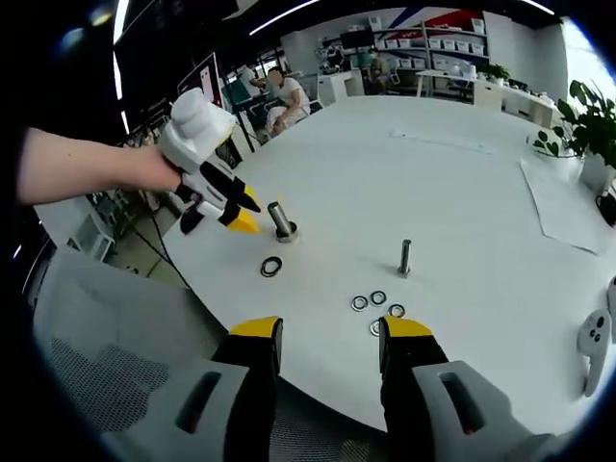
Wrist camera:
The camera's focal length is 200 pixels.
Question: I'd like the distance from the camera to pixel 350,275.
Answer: 25.2 cm

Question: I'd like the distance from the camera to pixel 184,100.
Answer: 13.3 cm

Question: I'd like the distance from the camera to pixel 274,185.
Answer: 45.8 cm

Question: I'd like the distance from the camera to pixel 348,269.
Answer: 25.8 cm

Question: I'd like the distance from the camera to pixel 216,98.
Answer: 53.9 cm

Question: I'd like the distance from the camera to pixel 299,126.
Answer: 76.5 cm

